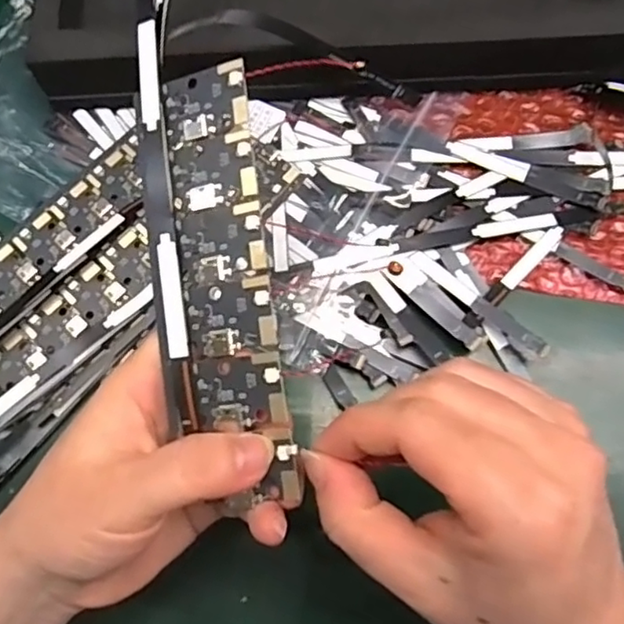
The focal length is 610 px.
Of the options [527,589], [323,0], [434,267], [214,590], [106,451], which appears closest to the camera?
[527,589]

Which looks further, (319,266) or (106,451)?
(319,266)

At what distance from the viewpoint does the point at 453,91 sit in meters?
0.30

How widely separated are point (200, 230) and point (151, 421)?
0.198 feet

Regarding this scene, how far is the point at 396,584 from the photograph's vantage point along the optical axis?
161 millimetres

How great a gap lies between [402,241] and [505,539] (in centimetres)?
15.9

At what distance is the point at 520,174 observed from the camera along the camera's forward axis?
0.940 ft

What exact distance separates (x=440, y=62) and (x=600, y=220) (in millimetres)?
104

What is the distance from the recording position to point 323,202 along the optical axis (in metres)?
0.28

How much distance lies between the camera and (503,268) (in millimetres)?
279

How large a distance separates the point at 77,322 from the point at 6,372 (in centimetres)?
3.6

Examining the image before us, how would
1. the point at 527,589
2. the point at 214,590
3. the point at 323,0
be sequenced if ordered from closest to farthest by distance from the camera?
the point at 527,589, the point at 214,590, the point at 323,0

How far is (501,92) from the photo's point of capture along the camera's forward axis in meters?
0.30

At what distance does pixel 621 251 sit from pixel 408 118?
0.11m

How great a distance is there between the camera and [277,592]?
0.25m

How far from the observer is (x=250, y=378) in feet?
0.59

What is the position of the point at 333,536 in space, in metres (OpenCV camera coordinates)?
(0.005, 0.059, 0.164)

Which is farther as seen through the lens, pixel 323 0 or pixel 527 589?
pixel 323 0

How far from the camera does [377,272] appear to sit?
0.27 meters

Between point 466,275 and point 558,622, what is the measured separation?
15.6 cm

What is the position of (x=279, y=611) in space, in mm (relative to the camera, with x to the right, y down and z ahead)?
(-14, 119, 247)

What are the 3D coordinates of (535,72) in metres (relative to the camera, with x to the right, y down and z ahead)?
(0.105, -0.113, 0.295)

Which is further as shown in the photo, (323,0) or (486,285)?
(323,0)
